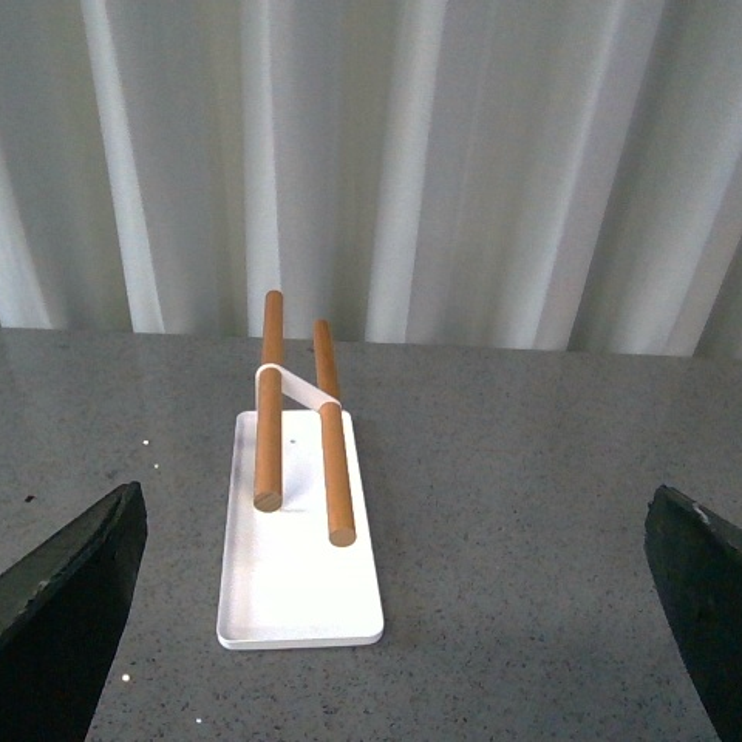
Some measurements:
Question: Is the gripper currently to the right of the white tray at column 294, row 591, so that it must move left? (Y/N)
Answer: Y

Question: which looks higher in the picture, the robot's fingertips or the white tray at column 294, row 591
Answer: the robot's fingertips

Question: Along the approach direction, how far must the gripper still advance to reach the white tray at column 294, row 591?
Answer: approx. 8 inches

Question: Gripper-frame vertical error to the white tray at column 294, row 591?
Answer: down by 10 inches

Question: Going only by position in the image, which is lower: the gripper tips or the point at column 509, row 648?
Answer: the point at column 509, row 648

